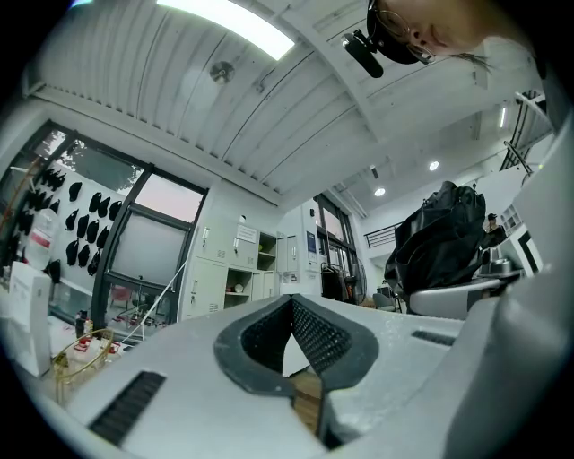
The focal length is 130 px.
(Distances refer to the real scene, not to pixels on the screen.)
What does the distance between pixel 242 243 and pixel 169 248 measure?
102.2 cm

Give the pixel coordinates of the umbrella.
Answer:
(439, 241)

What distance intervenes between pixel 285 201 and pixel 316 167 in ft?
2.68

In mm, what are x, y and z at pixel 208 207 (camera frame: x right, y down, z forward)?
(-1037, -275, 1624)

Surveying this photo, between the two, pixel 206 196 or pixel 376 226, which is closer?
pixel 206 196

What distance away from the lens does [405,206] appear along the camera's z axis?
15.728 ft

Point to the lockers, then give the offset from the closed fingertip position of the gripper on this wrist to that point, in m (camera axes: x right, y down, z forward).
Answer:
(211, 288), offset (-0.629, 0.435, 0.857)

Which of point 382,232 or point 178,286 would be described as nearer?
point 178,286

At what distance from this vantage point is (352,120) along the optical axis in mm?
1283

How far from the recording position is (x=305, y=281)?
2.37 m

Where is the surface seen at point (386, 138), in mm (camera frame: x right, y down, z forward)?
(1187, -1086, 1242)

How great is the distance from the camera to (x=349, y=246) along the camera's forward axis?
501.1cm

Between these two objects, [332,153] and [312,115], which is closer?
[312,115]

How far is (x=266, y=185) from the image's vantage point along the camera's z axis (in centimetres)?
233.8

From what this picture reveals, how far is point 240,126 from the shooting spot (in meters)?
1.38

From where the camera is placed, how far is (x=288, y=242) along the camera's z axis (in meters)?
1.58

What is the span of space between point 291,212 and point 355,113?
201.0 centimetres

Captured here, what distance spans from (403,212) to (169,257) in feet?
24.34

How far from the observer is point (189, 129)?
51.24 inches
